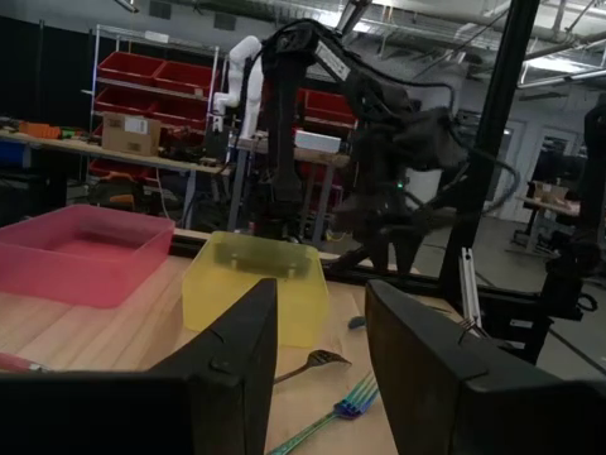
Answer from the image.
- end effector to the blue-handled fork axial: 0.230 m
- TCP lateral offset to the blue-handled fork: 0.047 m right
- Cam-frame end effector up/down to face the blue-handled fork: Down
